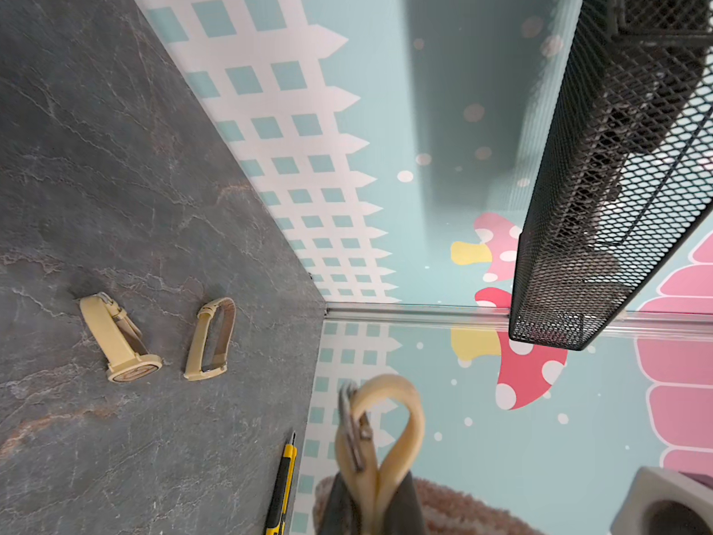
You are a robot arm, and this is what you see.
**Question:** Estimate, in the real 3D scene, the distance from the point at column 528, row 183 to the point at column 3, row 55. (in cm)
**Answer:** roughly 50 centimeters

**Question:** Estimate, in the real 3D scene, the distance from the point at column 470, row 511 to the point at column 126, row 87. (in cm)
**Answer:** roughly 36 centimeters

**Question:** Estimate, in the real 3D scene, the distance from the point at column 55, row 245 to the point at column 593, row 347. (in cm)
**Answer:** roughly 85 centimeters

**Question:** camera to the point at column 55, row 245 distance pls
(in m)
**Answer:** roughly 0.26 meters

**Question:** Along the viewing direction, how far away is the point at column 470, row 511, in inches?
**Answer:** roughly 4 inches

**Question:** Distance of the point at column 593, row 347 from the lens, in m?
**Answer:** roughly 0.74 meters

